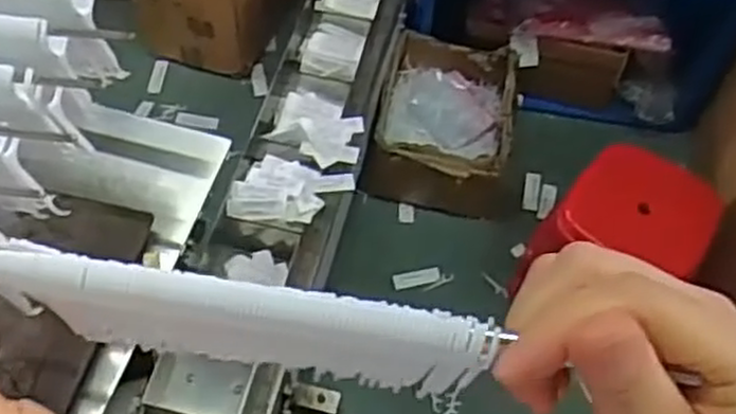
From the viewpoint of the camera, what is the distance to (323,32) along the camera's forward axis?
144.6 centimetres

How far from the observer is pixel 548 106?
172.9 cm

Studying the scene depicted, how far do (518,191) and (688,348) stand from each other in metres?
1.51

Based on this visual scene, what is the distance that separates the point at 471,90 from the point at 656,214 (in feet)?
1.68

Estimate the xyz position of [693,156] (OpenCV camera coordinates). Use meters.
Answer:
(0.702, -0.110, 1.741)

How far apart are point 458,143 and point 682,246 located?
1.620ft

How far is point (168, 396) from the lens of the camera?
112.0cm

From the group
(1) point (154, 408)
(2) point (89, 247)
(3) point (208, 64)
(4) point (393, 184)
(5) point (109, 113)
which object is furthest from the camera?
(3) point (208, 64)

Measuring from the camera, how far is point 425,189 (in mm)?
1625

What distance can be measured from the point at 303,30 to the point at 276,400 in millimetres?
683

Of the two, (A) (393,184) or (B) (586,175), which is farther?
(A) (393,184)

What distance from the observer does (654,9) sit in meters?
1.63

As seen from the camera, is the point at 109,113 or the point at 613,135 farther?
the point at 613,135

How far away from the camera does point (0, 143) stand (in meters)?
0.34

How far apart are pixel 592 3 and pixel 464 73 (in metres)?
0.29

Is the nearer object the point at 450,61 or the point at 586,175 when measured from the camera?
the point at 586,175

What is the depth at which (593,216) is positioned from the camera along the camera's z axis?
53.18 inches

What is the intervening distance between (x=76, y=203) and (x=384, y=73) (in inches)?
45.62

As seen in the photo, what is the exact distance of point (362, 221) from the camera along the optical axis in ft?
5.67

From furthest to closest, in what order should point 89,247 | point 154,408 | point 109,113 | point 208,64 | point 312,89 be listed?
point 208,64 → point 312,89 → point 154,408 → point 109,113 → point 89,247

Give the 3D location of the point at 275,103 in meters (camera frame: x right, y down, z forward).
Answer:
(-0.161, -0.181, 1.403)

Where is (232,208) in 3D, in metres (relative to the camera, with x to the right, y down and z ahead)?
(-0.205, 0.002, 1.218)

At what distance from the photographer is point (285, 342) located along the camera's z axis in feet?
1.11
